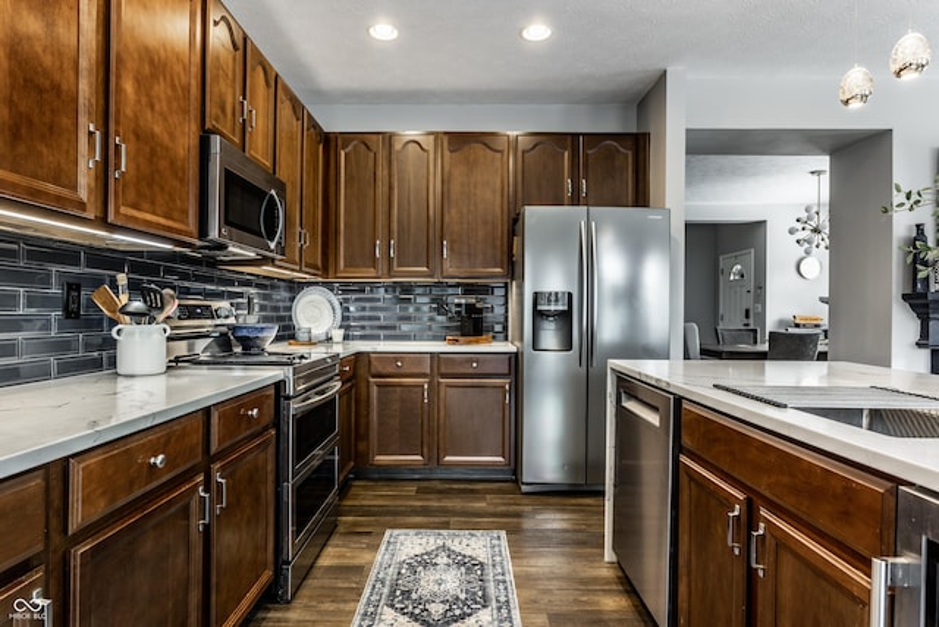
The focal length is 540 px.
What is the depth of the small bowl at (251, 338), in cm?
264.8
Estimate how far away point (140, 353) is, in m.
1.799
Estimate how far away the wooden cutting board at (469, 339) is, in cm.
372.1
